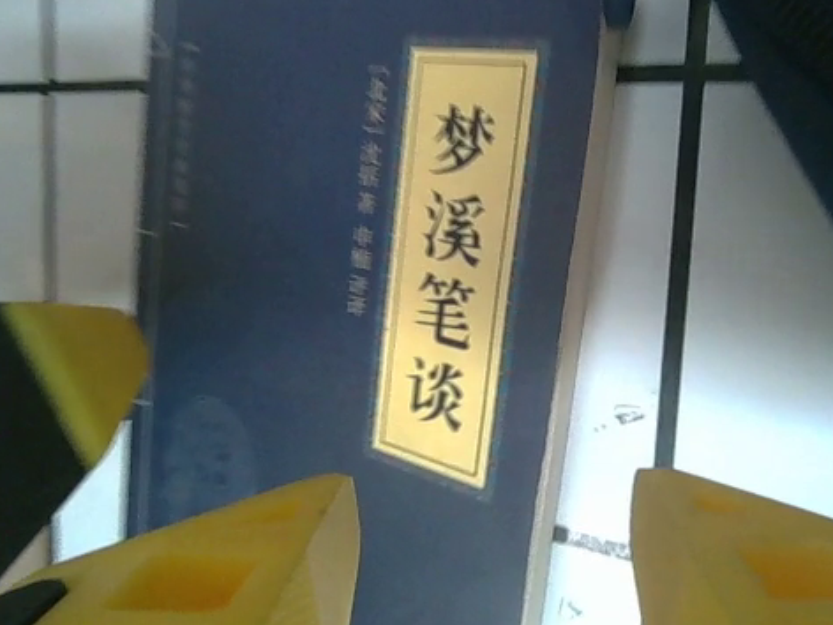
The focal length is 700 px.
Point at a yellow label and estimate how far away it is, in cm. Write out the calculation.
Pixel: (468, 115)
Endpoints: (434, 471), (475, 49)
Apparent size = sqrt((475 - 434)^2 + (471 - 49)^2) = 424 px
Real size: about 9.3 cm
Distance from the camera = focal length * real size / apparent size = 700 * 9.3 / 424 = 15.4 cm
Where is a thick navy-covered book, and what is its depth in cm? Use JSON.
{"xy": [366, 147], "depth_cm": 16.0}
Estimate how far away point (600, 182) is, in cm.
14.4
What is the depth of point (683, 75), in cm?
13.6
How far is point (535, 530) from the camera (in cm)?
15.1
